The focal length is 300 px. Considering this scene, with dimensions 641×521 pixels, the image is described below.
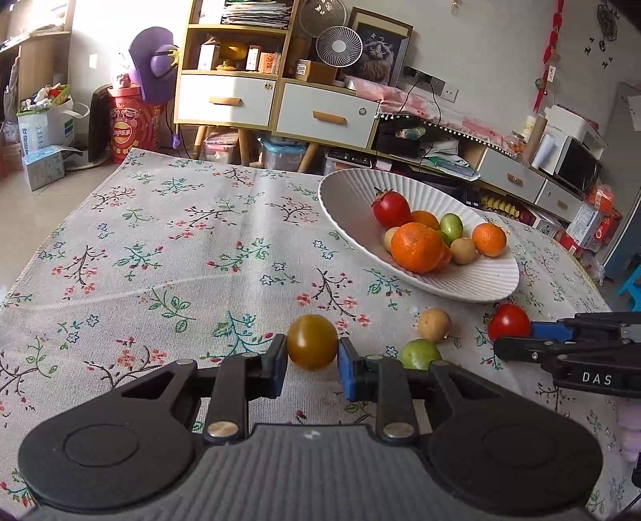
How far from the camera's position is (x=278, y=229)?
0.261 meters

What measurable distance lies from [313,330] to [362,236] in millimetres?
140

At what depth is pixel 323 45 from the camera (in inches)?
35.86

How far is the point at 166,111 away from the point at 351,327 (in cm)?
130.0

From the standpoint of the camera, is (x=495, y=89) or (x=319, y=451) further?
(x=495, y=89)

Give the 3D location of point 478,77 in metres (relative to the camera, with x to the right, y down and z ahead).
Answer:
(0.842, -0.994, 1.081)

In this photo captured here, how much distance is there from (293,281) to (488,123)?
1.603 m

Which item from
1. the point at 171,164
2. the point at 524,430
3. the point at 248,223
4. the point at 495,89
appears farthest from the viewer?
the point at 495,89

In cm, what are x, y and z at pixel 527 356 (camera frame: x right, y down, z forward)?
(14.7, 5.6, 15.9)

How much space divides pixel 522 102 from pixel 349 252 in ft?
5.579

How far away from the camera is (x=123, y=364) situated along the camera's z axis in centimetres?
13.9

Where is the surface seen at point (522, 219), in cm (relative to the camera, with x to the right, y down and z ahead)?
(119.9, -31.1, 136.6)

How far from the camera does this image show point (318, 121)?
1.002m

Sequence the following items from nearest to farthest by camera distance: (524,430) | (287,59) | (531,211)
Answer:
(524,430)
(287,59)
(531,211)

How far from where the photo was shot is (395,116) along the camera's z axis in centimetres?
99.1

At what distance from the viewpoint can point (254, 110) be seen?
95.5cm

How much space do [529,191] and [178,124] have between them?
66.32 inches

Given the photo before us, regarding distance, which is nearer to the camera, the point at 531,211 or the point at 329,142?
the point at 329,142

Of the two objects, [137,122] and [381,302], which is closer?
[381,302]

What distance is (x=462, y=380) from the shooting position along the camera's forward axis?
0.272 feet

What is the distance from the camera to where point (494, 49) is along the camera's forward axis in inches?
38.08

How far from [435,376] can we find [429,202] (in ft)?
0.946

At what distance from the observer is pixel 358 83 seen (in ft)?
3.152
